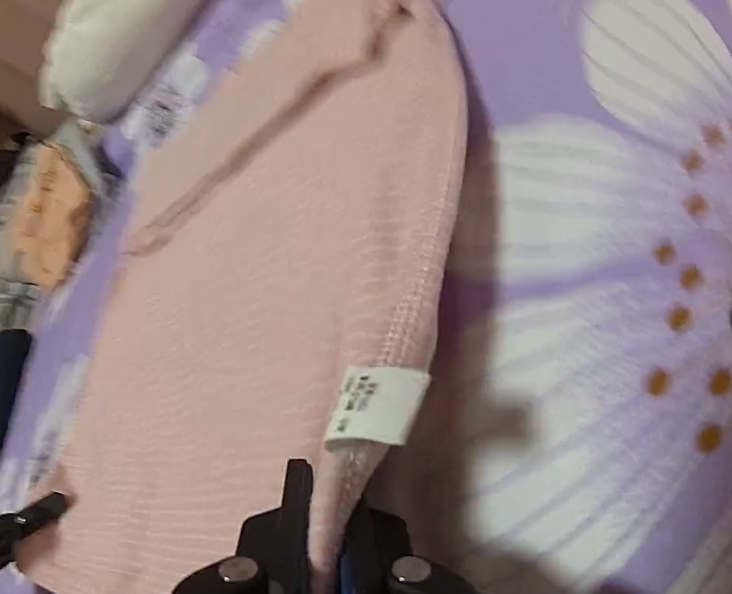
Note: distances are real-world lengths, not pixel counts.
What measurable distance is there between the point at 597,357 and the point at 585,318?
0.43 inches

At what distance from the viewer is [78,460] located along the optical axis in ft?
0.987

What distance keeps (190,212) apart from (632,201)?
0.312 meters

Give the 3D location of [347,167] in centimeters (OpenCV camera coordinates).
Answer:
(-0.7, -5.6, 20.4)

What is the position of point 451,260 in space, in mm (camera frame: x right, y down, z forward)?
(26, -11, 146)

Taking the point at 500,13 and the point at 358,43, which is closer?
the point at 500,13

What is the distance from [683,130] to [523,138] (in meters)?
0.054

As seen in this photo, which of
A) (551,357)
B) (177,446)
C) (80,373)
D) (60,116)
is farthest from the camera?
(60,116)

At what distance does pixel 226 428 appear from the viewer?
186mm

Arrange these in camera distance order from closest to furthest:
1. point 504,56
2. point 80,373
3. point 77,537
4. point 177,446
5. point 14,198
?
point 504,56 → point 177,446 → point 77,537 → point 80,373 → point 14,198

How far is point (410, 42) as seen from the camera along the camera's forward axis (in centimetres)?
21.2

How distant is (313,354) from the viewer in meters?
0.165

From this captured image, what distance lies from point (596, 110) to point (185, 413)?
0.213 m

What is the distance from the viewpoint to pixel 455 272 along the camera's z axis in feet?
0.468

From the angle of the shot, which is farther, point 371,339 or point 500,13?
point 500,13

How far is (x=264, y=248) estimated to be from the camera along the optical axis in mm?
233

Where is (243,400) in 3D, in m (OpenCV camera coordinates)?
(-0.049, 0.041, 0.186)

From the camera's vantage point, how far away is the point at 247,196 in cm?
28.2

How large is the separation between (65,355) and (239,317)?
17.44 inches

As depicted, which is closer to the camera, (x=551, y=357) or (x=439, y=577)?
(x=439, y=577)

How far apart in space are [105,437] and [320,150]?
228 millimetres

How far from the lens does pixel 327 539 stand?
0.293 feet

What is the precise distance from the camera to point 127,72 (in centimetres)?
59.8
